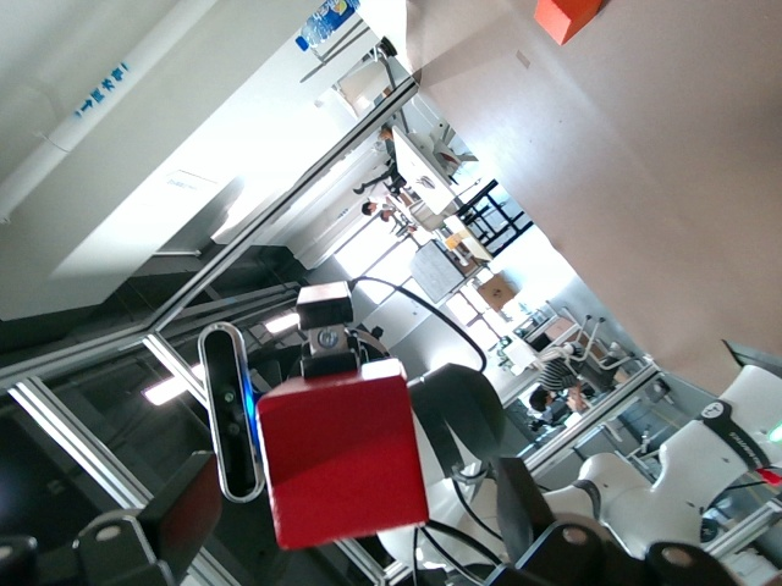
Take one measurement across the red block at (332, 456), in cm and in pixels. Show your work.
True size ≈ 5.3 cm
Opposite edges: (267, 469), (414, 440)
Size in pixels = √((414 − 267)² + (469 − 440)²) = 150 px
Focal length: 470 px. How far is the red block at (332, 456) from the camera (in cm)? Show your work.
Depth = focal length × true size ÷ size in pixels = 470 × 5.3 ÷ 150 = 16.6 cm
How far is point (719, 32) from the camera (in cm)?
42.6
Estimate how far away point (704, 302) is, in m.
0.859
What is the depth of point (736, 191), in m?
0.560
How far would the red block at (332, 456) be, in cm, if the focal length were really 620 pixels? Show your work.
Depth = focal length × true size ÷ size in pixels = 620 × 5.3 ÷ 150 = 21.9 cm
